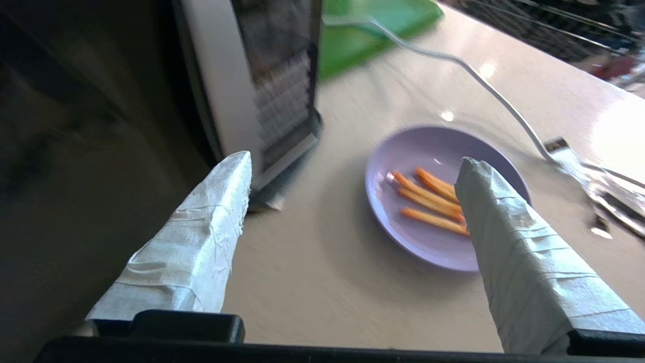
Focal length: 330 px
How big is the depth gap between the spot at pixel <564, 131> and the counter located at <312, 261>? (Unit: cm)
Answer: The spot at pixel <564, 131> is farther by 12.1 centimeters.
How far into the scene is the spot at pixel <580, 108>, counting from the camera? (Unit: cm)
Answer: 50.0 centimeters, roughly.
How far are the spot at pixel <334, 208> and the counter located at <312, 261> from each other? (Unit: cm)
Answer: approx 7.0 centimeters
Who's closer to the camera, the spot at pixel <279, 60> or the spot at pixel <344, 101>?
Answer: The spot at pixel <279, 60>.
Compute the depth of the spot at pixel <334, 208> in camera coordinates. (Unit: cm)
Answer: I'd say 38.6 centimeters.
